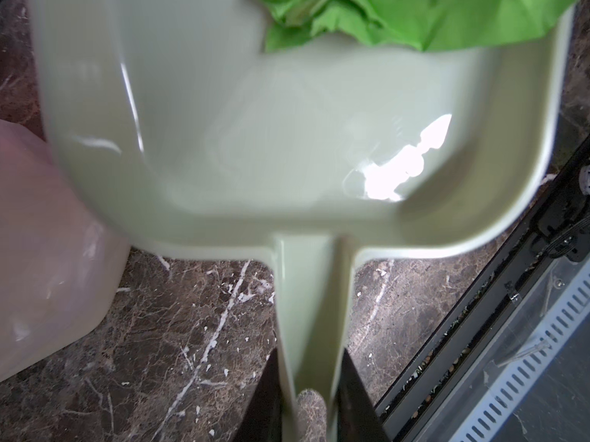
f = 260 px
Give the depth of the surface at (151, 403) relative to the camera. 0.340 m, roughly.
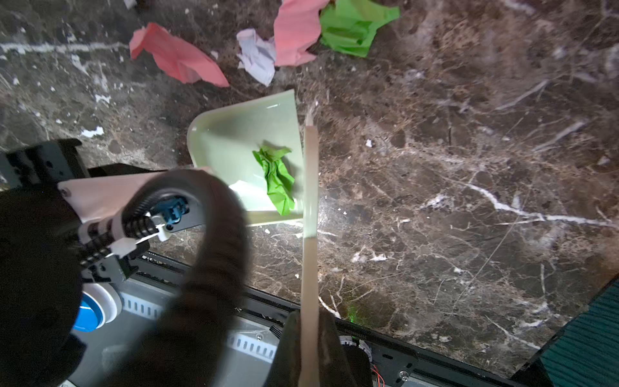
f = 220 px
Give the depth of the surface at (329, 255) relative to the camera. 0.281 m, roughly.
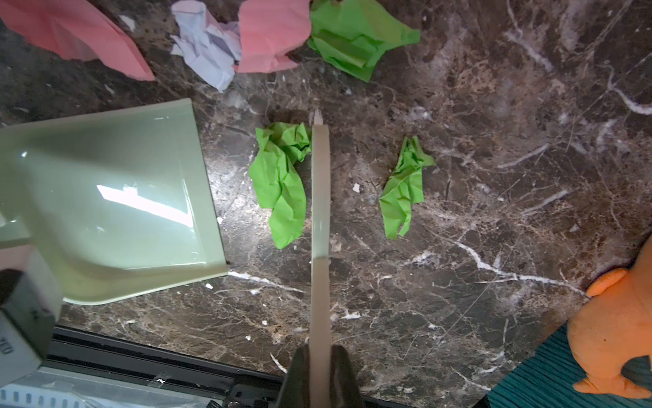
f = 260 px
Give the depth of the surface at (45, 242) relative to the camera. 0.187 m, roughly.
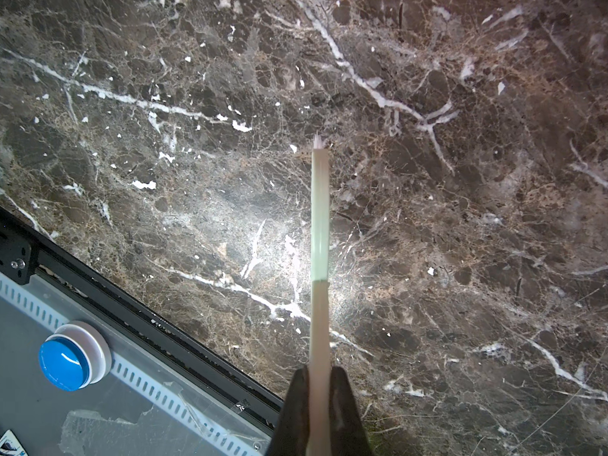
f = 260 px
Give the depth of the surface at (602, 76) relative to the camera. 0.189 m, roughly.
